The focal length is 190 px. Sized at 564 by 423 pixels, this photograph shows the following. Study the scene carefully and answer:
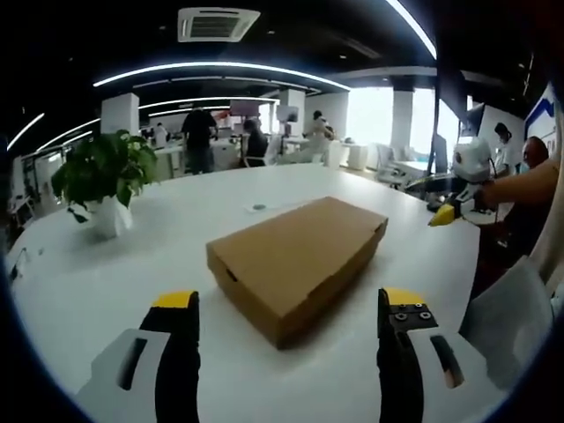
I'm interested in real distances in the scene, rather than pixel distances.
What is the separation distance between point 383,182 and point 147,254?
3.056 metres

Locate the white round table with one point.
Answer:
(105,281)

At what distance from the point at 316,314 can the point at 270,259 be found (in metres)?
0.104

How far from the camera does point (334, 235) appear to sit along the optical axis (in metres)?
0.278

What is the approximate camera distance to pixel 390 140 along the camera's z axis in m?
4.276

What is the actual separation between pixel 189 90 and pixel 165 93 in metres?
0.861

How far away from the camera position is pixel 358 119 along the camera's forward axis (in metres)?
4.894

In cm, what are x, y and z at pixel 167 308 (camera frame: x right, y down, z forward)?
(-6.2, 5.1, 7.1)

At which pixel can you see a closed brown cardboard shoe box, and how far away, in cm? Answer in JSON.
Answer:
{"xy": [295, 261], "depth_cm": 22.2}

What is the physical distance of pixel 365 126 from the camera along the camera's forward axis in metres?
4.759

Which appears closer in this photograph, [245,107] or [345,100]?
[245,107]

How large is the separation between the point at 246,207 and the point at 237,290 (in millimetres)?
401

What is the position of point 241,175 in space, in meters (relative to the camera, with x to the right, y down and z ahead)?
(-0.252, -0.180, 0.952)

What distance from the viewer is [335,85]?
15.005ft

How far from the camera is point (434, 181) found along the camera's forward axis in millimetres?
287

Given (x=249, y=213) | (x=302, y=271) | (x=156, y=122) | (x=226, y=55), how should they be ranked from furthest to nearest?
(x=156, y=122), (x=226, y=55), (x=249, y=213), (x=302, y=271)

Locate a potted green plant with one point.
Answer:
(103, 181)

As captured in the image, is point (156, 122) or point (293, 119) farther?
point (156, 122)

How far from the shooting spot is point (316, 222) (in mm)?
316

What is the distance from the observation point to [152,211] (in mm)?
527
